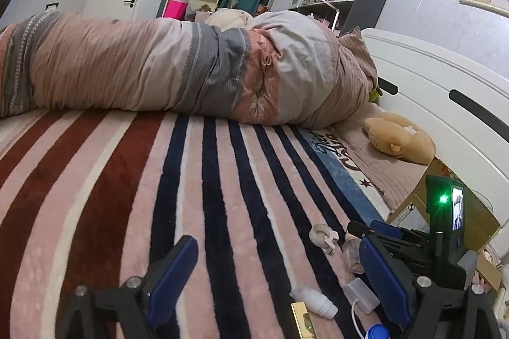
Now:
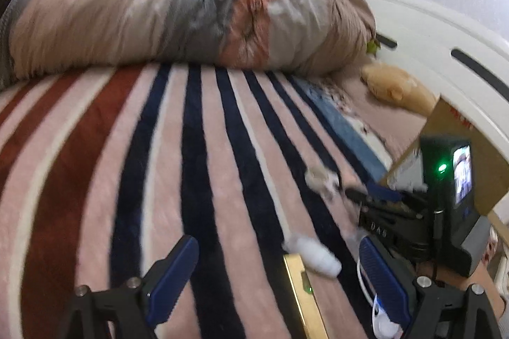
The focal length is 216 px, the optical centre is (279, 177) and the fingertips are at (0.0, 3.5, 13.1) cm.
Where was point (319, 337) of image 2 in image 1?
out of view
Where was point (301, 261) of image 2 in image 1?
[304, 306]
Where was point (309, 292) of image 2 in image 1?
[311, 331]
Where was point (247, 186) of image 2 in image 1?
[260, 243]
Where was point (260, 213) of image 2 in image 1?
[272, 268]
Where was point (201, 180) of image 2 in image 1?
[223, 240]
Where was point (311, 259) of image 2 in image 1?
[313, 304]
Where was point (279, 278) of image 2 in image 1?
[287, 320]
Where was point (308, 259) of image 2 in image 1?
[311, 304]
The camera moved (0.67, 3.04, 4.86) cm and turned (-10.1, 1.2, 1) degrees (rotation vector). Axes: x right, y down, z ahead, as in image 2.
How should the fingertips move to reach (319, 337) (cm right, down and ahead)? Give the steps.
Match in image 1: out of view, so can't triangulate
Depth ≈ 13.5 cm
Right of the camera ≈ 3.2 cm
Down from the camera ≈ 12.8 cm
Offset = (right, down, depth) − fingertips = (3.2, 12.8, 13.5) − (0.0, 3.5, 13.1) = (3.2, 9.3, 0.4) cm
Would the fingertips close on that exact spot? no
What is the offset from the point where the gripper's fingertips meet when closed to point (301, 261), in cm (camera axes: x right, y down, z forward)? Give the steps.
Match in image 1: (304, 306)
Lens distortion: too large to triangulate
Depth ≈ 18.9 cm
Right of the camera ≈ 2.0 cm
Down from the camera ≈ 7.8 cm
Offset = (right, down, depth) − fingertips = (2.0, 7.8, 18.9) − (0.0, 3.5, 13.1) = (2.0, 4.3, 5.8) cm
Would the fingertips close on that exact spot? no
